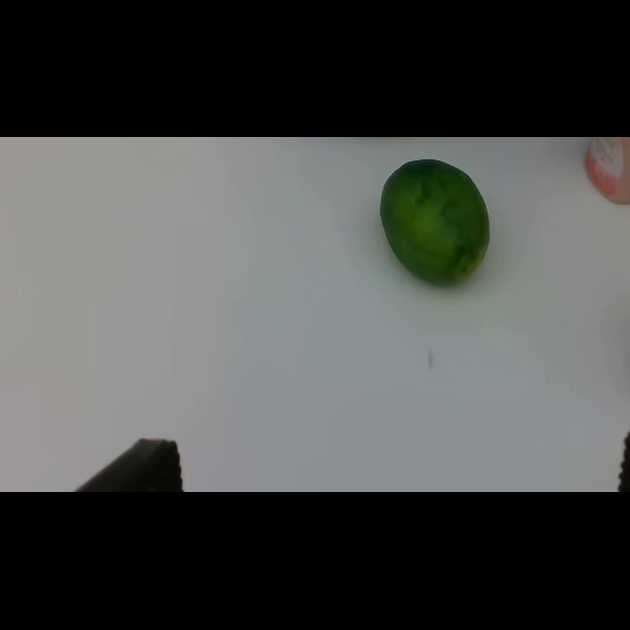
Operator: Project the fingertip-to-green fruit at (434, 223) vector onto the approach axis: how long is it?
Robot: 11.8 in
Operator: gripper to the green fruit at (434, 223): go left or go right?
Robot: Right
